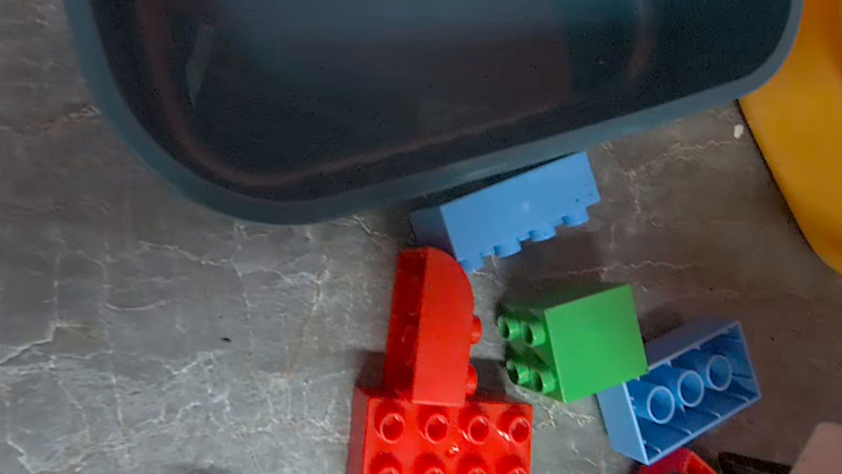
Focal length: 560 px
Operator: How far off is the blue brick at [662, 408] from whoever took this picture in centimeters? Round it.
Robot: about 22cm
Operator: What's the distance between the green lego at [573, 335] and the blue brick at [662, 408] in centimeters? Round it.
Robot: about 6cm
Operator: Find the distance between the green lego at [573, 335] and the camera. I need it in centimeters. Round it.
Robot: about 20cm
